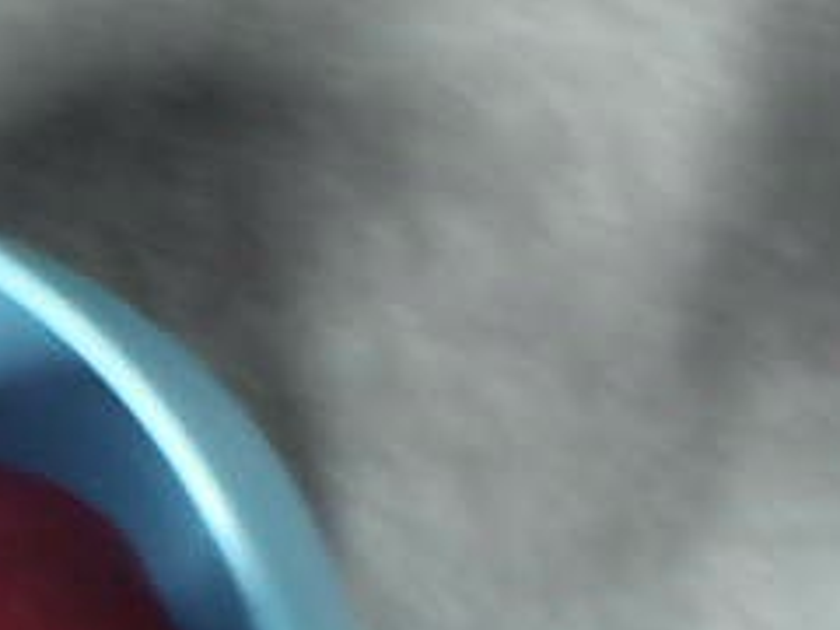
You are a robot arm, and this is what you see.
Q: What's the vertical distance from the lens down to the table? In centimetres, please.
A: It's 18.2 centimetres up.
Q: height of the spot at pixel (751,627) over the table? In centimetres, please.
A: It's 0.0 centimetres up.
